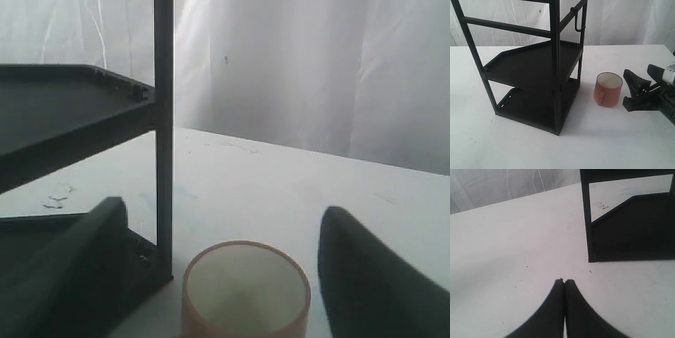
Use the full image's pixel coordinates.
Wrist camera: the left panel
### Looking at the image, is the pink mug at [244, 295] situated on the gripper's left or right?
right

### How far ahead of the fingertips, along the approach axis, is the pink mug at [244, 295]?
124 mm

